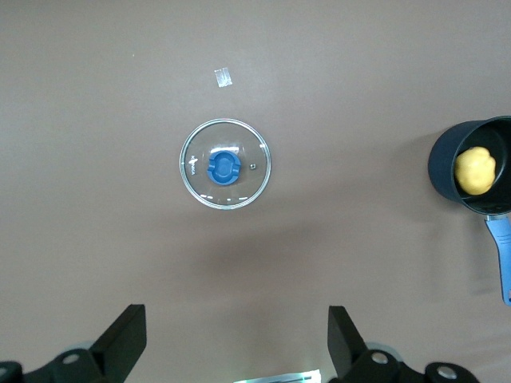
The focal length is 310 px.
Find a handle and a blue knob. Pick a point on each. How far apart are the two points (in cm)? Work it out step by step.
Handle: pixel (497, 223), depth: about 55.4 cm
Blue knob: pixel (224, 163), depth: about 53.1 cm
Offset in the image plane: about 50.2 cm
Depth offset = 55.4 - 53.1 = 2.3 cm
Straight-line distance = sqrt(offset in the image plane^2 + depth offset^2) = sqrt(50.2^2 + 2.3^2) = 50.3 cm
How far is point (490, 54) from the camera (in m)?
0.559
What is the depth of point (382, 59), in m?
0.556
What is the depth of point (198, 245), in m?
0.618
